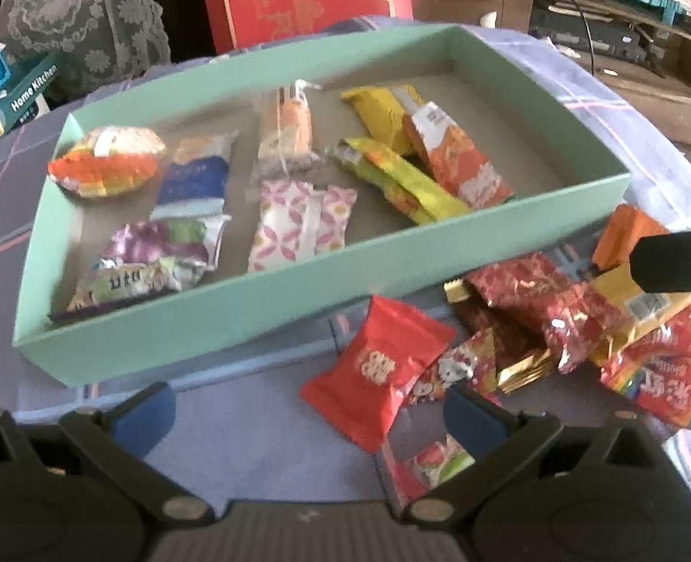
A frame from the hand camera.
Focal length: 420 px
Answer this for the image: the point at (484, 187) closer to the camera than the point at (129, 338)? (yes/no)
No.
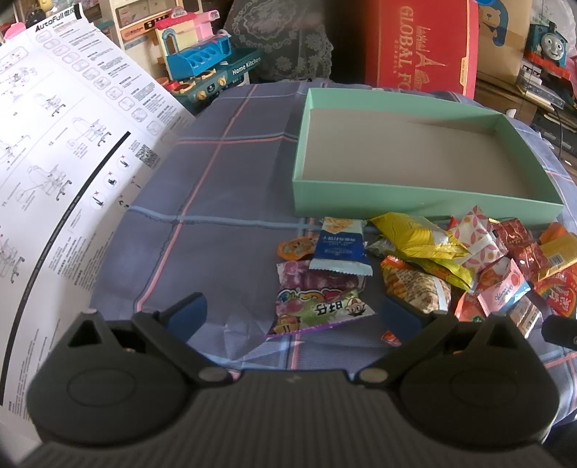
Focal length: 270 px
Answer this for the image: the point at (385, 19) closer to the camera than the point at (287, 294)? (yes/no)
No.
